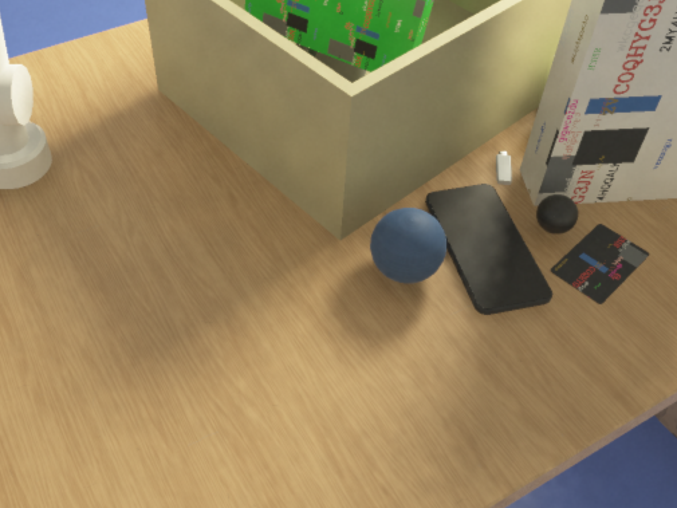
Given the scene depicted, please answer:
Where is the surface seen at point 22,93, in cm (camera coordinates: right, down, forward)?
(-29.4, -14.9, 70.5)

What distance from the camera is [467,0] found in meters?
0.983

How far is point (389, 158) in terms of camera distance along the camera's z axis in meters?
0.705

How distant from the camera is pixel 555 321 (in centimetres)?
68.5

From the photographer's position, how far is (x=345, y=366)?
644mm

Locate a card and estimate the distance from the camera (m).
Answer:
(599, 263), 0.729 m

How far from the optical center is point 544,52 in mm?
803

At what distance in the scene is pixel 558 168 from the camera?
2.416ft

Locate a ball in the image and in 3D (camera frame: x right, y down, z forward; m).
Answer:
(557, 213), at (0.200, -0.037, 0.724)

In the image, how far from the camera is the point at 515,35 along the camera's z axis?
28.93 inches

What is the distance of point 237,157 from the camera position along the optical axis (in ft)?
2.623

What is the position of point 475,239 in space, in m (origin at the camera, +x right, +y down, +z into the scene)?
(0.127, -0.014, 0.731)
